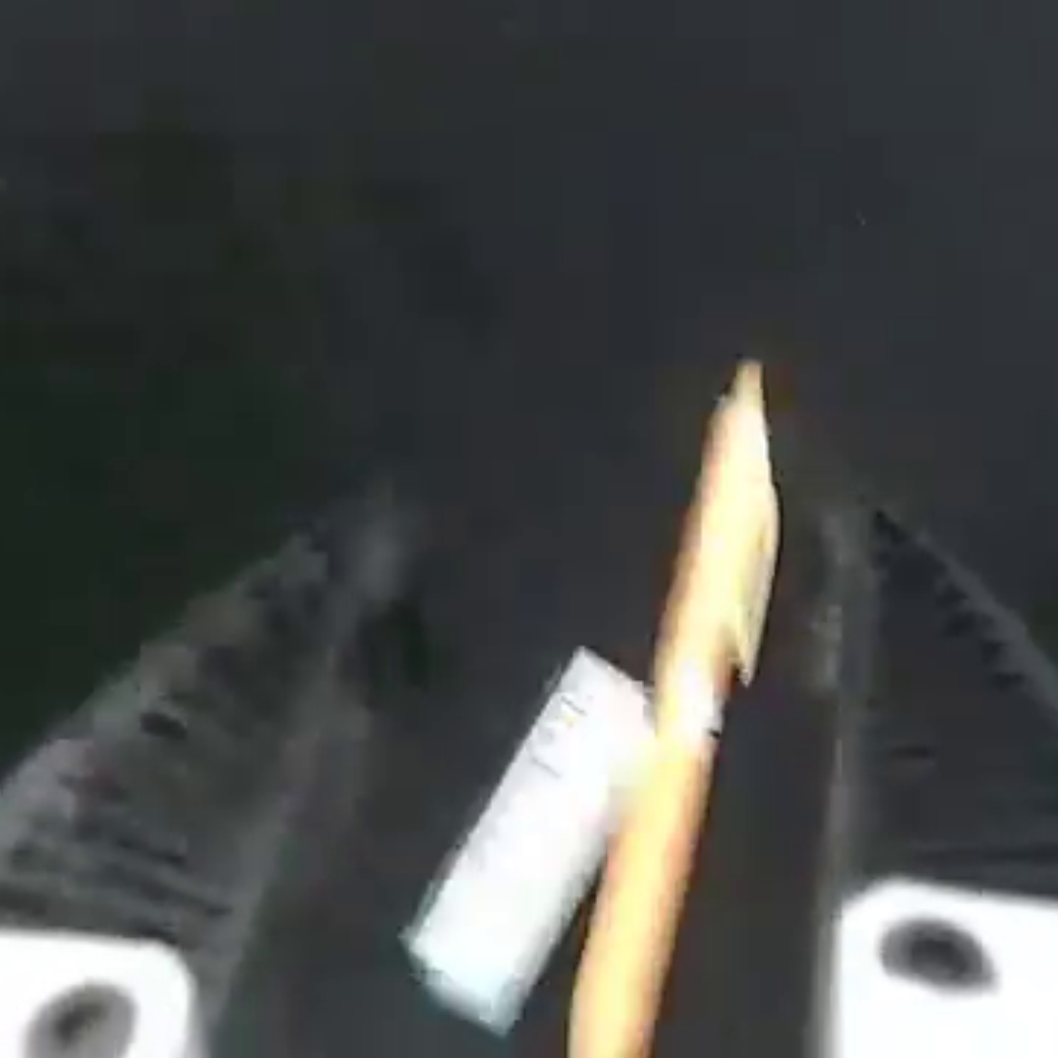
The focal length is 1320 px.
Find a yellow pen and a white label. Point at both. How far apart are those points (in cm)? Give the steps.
Yellow pen: pixel (714, 559), depth ~ 27.0 cm
White label: pixel (533, 831), depth ~ 24.7 cm
Offset in the image plane ~ 5.9 cm
Depth offset = 27.0 - 24.7 = 2.3 cm
Straight-line distance = sqrt(offset in the image plane**2 + depth offset**2) = sqrt(5.9**2 + 2.3**2) = 6.3 cm
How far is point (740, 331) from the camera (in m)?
0.294
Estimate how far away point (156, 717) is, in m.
0.101
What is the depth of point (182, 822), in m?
0.092
